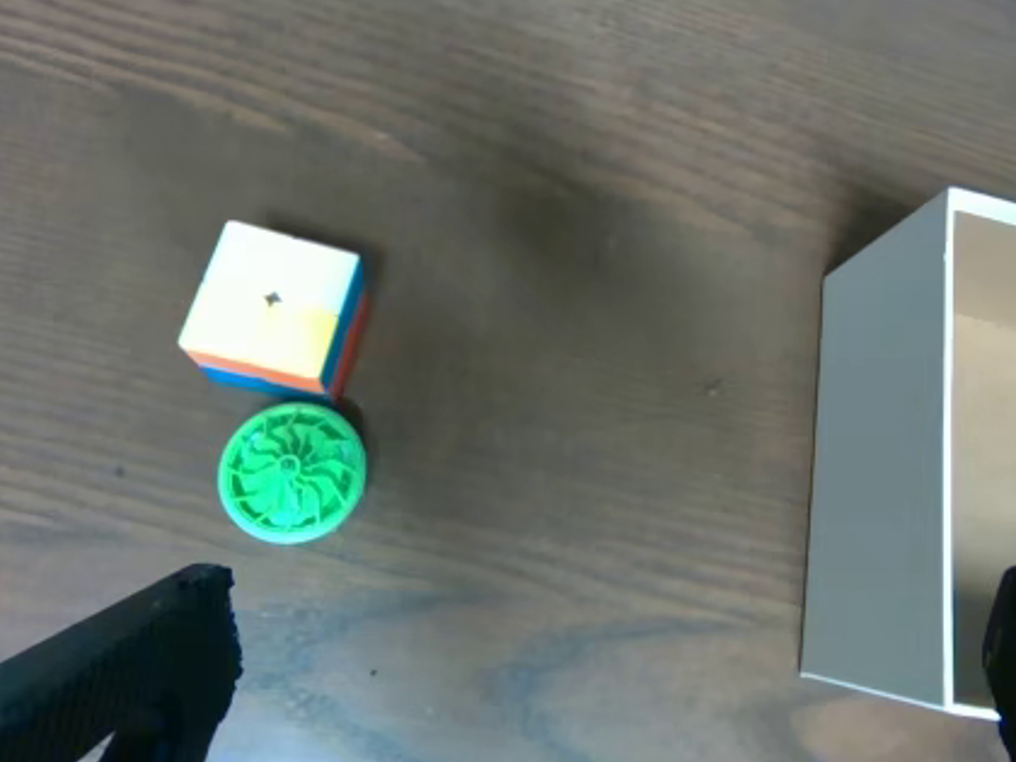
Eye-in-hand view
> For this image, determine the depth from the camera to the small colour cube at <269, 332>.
27.6 centimeters
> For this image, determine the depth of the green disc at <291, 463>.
28.8 centimeters
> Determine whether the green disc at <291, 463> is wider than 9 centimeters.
No
